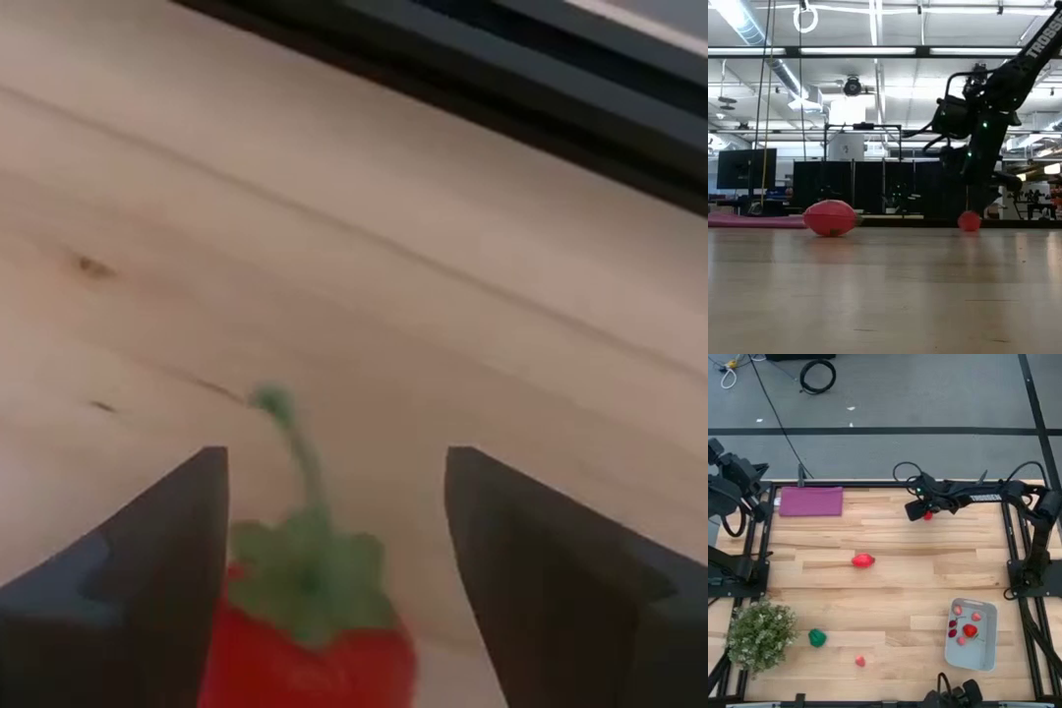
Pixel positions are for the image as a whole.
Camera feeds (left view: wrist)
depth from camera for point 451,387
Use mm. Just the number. 139
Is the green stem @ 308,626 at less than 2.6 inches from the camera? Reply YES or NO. NO.
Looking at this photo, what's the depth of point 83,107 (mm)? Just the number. 139
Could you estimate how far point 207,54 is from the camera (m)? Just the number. 0.146
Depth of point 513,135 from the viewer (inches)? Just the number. 5.9
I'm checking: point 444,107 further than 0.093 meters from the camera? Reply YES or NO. YES.
